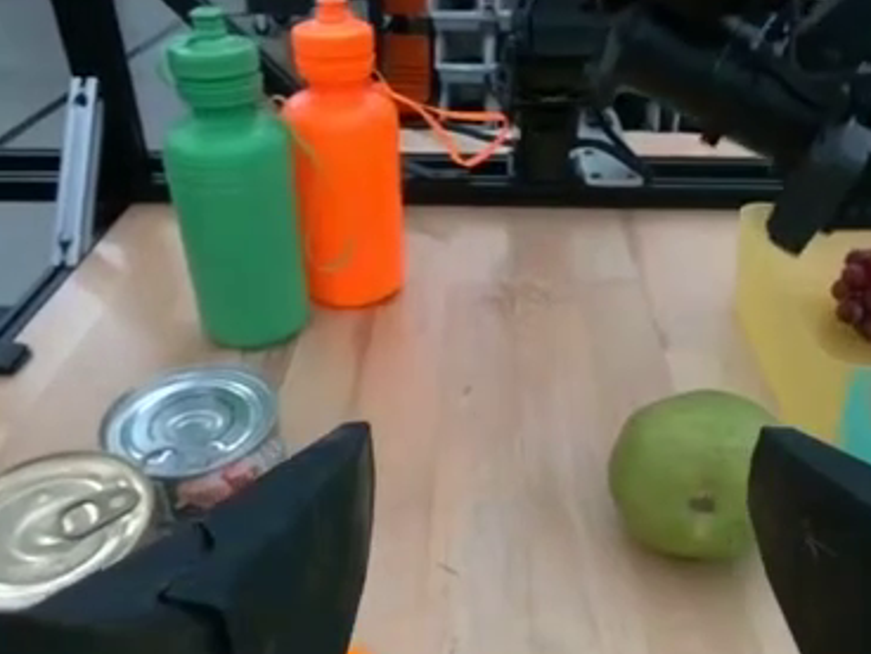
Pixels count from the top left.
Input: How long is the green bottle seen at (226, 143) physically? Tell me briefly.
Output: Around 0.194 meters, longest side.
Input: Which lies at the greater depth: the orange plastic squeeze bottle seen at (342, 110) or the can seen at (62, 517)? Tell me briefly.
Output: Looks like the orange plastic squeeze bottle.
Input: Is the green bottle seen at (226, 143) small enough across to fit a 0.03 meters opening? (Y/N)
Output: N
